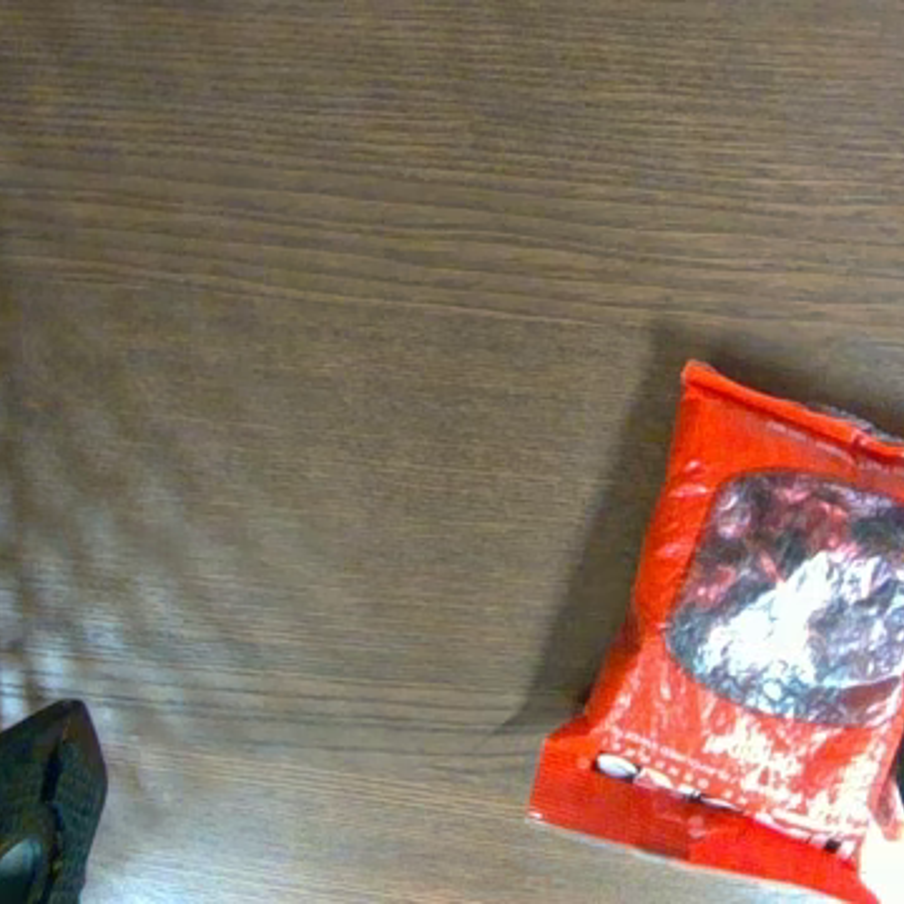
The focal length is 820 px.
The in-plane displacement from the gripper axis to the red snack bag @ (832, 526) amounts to 9.8 cm right and 5.6 cm down.
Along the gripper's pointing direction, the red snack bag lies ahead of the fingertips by 14.1 cm.
